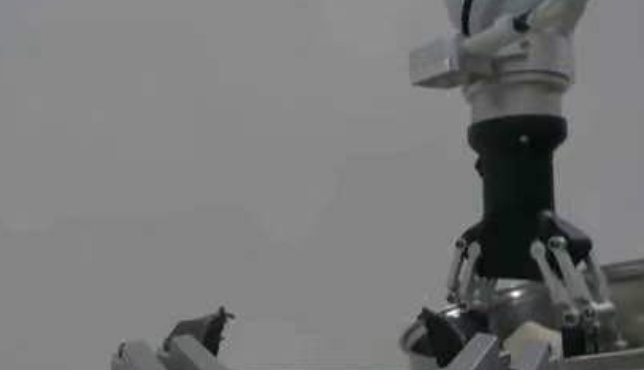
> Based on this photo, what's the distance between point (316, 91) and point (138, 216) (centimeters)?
The distance is about 27.9 cm.
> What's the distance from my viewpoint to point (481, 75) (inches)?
I'd say 14.8 in.
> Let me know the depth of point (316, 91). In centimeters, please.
69.3 cm, roughly.
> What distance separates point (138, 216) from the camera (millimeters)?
About 641 mm from the camera.
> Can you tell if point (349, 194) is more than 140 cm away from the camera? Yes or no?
No
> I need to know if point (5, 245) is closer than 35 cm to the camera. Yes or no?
No
